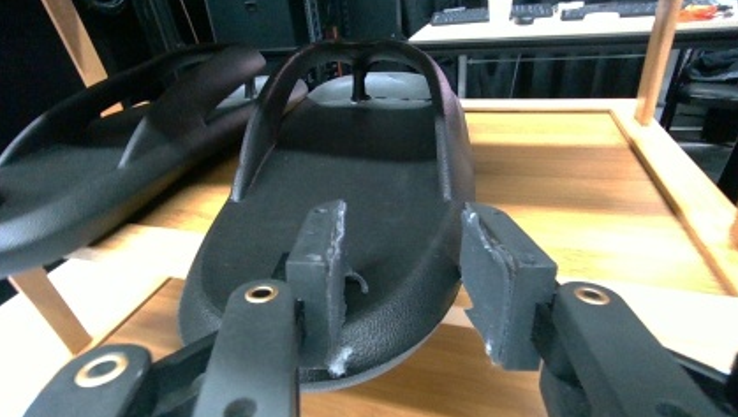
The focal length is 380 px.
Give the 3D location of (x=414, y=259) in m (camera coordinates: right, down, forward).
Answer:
(0.012, 0.014, 0.103)

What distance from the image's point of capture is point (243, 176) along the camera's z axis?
17.1 centimetres

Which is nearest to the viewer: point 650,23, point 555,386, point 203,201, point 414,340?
point 555,386

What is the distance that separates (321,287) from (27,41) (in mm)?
1428

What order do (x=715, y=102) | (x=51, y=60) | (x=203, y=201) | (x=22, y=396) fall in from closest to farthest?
(x=203, y=201)
(x=22, y=396)
(x=51, y=60)
(x=715, y=102)

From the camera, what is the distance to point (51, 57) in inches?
43.31

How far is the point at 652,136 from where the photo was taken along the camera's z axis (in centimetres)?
21.9

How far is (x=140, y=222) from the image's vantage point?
19.4 centimetres

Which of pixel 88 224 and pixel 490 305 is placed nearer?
pixel 490 305

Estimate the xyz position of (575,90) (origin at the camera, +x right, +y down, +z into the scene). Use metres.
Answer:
(1.022, -0.585, 1.886)

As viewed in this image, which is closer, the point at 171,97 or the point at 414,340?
the point at 414,340

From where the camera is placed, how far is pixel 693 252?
0.14 metres

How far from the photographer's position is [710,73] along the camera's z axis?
1540mm

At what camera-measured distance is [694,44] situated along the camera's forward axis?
3.108ft

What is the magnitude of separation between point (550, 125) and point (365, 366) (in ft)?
0.75

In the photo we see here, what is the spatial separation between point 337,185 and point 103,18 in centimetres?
155.9

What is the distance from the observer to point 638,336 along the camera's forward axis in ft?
0.19

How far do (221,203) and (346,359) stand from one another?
0.482 feet

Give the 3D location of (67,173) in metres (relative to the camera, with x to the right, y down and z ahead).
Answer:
(-0.151, -0.018, 0.191)

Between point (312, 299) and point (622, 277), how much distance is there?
0.386 feet

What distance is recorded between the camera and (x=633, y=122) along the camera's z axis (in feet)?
0.79

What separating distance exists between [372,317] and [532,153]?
17.5 centimetres
